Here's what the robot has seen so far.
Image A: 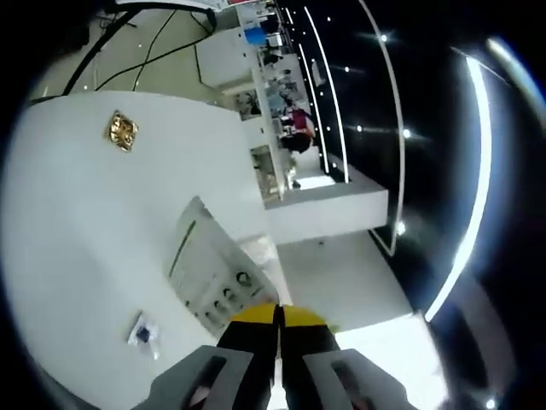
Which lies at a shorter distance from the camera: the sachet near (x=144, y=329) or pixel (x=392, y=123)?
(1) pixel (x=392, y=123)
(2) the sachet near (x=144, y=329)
2
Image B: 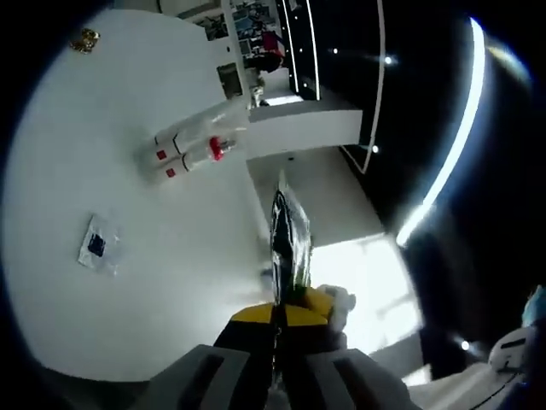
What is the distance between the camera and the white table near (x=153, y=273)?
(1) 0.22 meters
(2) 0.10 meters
1
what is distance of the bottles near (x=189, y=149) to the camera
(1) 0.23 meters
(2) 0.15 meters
1
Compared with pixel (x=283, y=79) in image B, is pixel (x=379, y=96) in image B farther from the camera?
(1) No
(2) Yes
1
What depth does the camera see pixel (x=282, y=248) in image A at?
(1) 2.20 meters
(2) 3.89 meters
2
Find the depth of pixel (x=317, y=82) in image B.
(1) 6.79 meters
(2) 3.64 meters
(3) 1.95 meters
2
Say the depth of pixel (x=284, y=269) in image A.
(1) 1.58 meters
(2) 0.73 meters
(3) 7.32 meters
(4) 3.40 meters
4
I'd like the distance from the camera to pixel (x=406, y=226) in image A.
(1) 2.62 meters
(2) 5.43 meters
1
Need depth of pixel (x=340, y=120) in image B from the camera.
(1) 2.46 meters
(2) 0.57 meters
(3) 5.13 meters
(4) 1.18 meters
1
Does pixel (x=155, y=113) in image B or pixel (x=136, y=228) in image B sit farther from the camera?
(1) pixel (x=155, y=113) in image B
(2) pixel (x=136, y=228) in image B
1
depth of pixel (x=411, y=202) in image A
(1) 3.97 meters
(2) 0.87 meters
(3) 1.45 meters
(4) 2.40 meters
4
